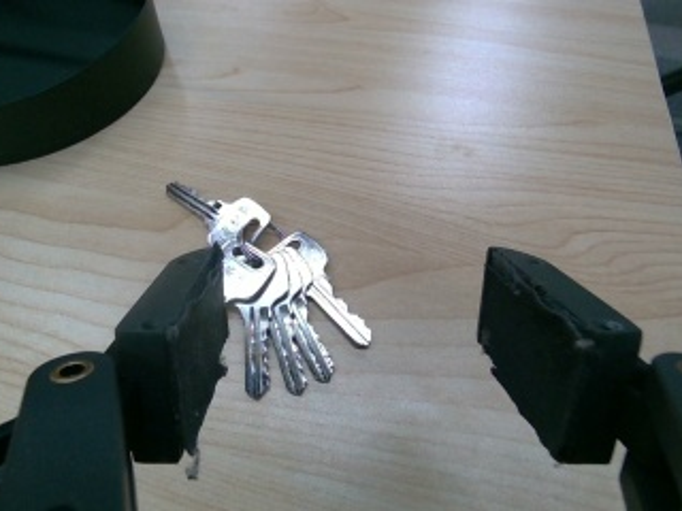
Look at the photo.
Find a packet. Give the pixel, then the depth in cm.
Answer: packet not visible
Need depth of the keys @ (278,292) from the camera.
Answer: 16.4 cm
